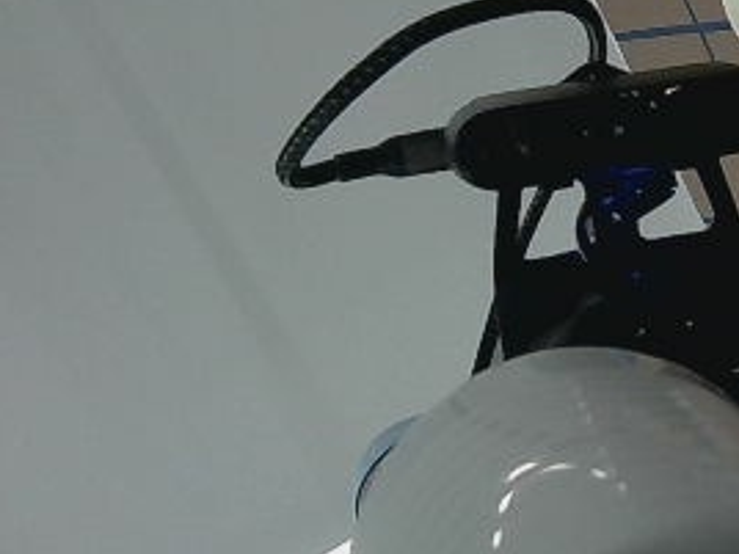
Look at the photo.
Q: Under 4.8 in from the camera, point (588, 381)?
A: No
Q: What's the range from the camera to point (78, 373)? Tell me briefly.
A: Maybe 68.6 in.
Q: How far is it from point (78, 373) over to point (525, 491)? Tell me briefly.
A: I get 63.4 in.
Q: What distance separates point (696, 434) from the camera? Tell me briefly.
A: About 7.3 in from the camera.
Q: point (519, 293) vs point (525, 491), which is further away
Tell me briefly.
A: That's point (519, 293).
